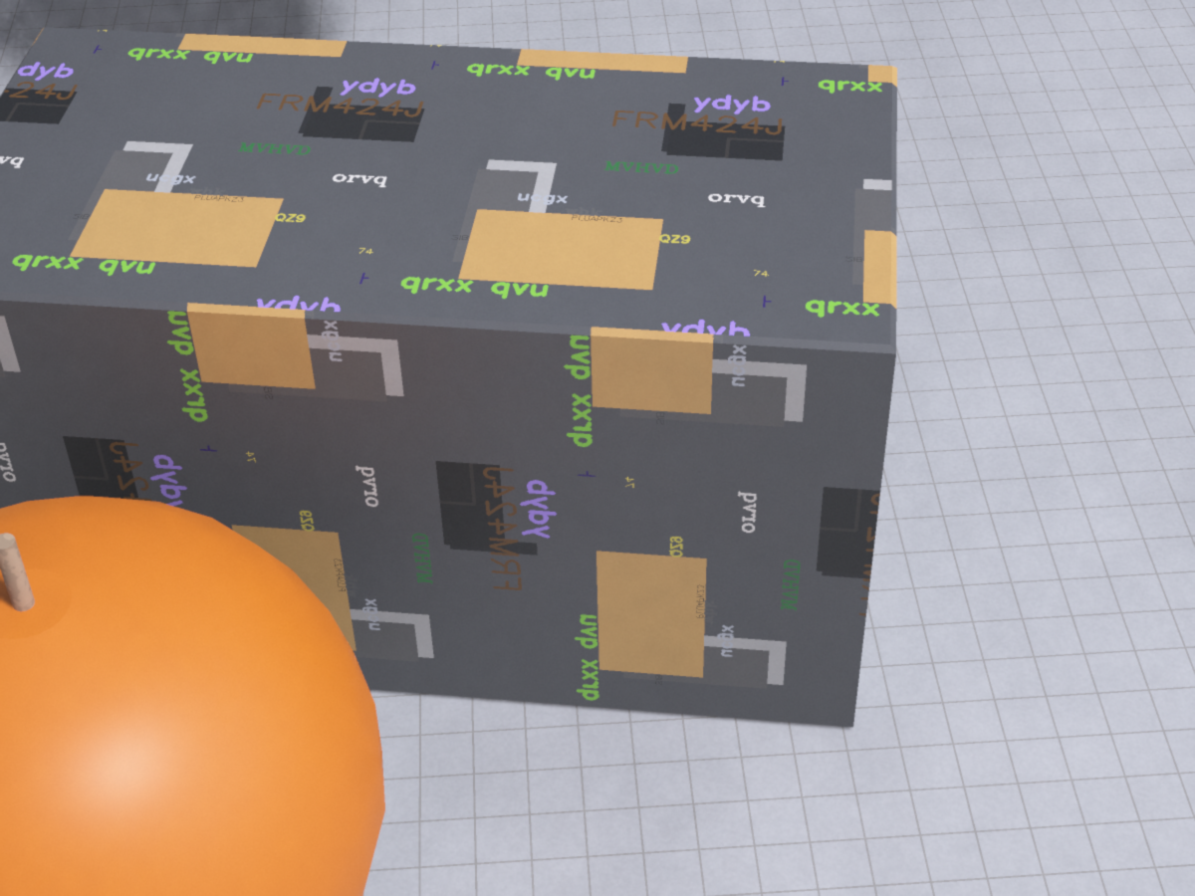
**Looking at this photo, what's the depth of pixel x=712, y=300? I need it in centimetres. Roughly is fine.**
25 centimetres from the camera.

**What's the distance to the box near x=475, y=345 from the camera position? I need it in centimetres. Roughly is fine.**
Approximately 25 centimetres.

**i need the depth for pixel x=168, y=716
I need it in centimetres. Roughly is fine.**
Around 21 centimetres.

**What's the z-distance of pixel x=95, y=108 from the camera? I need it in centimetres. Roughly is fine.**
Somewhere near 28 centimetres.

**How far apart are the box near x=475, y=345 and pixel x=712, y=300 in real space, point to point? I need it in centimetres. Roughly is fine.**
approx 3 centimetres

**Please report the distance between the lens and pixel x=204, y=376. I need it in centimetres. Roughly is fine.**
About 26 centimetres from the camera.

